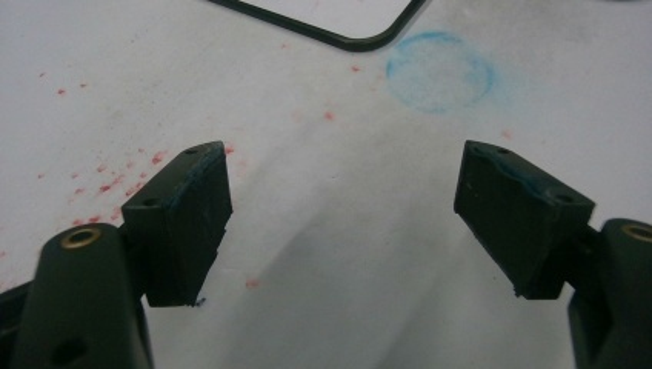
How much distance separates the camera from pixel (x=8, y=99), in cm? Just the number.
18.1

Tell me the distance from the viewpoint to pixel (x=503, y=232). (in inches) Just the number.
3.4

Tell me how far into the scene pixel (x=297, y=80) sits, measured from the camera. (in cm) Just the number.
15.7

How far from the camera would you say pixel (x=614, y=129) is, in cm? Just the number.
12.3

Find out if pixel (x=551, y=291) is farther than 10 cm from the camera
nope

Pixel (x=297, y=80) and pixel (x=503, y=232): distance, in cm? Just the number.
11.1

